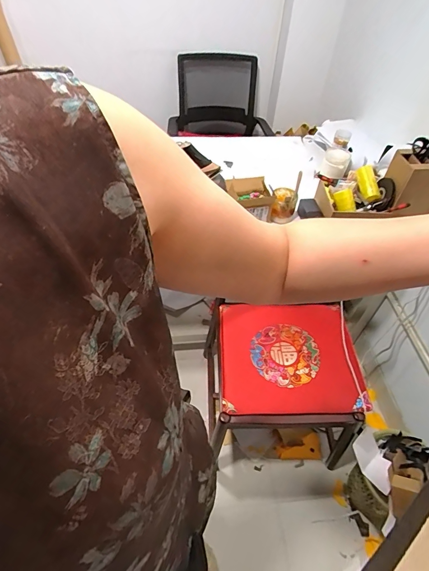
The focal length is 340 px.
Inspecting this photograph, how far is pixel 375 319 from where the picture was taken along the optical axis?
1488 millimetres

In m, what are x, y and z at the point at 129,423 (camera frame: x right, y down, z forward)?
(-0.050, 0.081, 0.198)

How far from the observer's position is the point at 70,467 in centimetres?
17.4

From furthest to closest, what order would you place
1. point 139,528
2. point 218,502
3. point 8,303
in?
point 218,502 > point 139,528 > point 8,303

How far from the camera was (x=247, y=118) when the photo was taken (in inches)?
81.31

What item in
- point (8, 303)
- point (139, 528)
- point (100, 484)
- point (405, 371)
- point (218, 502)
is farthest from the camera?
point (405, 371)

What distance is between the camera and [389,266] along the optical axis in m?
0.301

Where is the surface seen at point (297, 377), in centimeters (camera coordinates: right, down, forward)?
(26.0, 28.8, 106.5)

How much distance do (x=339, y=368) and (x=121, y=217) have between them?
1045 mm

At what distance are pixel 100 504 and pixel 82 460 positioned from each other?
0.103 ft

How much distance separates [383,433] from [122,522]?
1196mm

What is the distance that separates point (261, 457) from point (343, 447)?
307mm

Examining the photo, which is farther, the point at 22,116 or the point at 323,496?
the point at 323,496

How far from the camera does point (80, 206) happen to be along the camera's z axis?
0.174 metres

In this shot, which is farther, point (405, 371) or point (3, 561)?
point (405, 371)

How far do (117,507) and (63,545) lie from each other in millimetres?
31

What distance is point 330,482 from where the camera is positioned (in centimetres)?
126.7

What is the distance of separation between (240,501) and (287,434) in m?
0.308

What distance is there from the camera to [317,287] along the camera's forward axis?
0.345 meters

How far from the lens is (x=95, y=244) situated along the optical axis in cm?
18.0

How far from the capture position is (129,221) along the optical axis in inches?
7.49

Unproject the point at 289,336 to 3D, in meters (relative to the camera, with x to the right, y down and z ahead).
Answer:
(0.256, 0.173, 1.159)

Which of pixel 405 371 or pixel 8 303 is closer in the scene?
pixel 8 303
